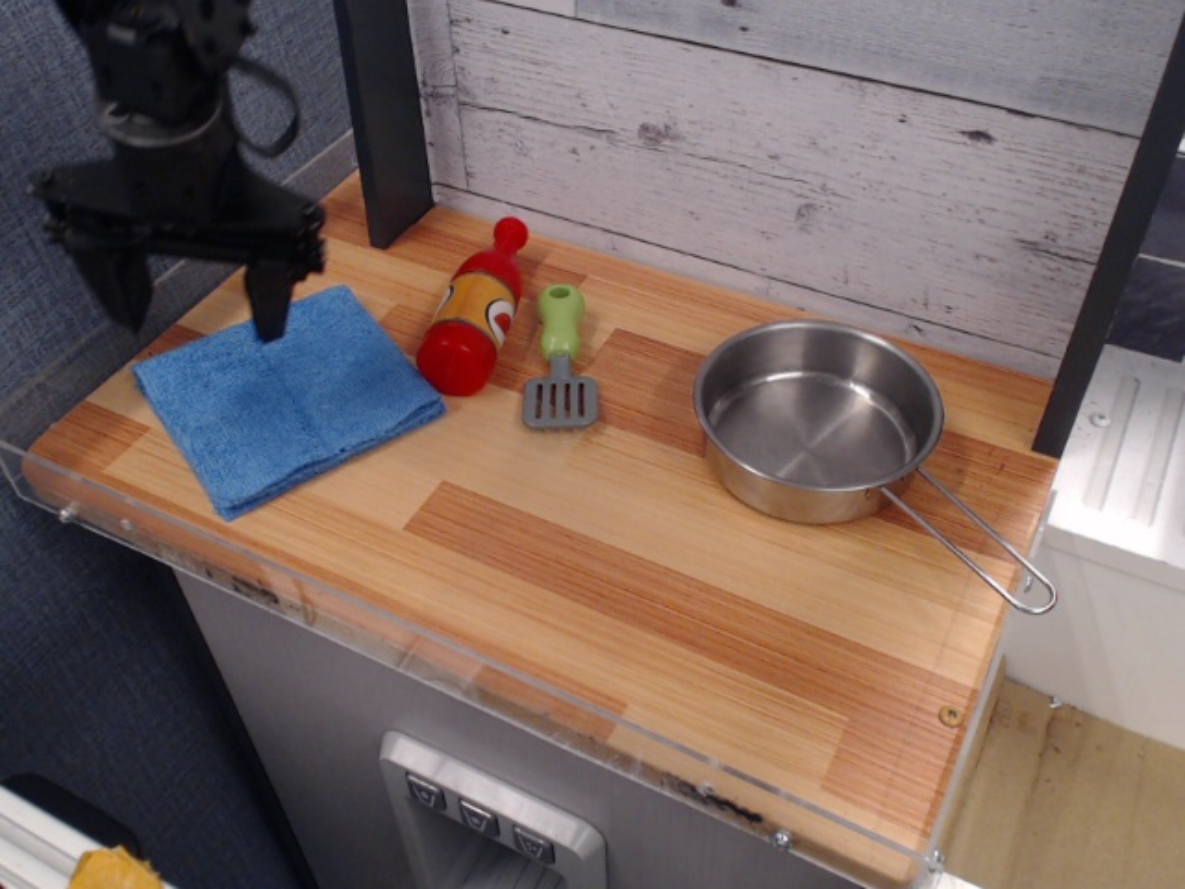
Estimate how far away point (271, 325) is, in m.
0.444
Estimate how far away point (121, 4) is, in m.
0.340
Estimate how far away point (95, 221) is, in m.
0.409
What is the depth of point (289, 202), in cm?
41.1
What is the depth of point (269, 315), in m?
0.438
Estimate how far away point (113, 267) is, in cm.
41.8
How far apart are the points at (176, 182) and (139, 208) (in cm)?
2.1
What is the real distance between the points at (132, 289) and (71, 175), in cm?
5.3
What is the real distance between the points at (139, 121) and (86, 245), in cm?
6.8
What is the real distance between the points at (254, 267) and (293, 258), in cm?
1.5
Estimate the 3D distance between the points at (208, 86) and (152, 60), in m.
0.032
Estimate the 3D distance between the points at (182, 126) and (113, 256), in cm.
7.7
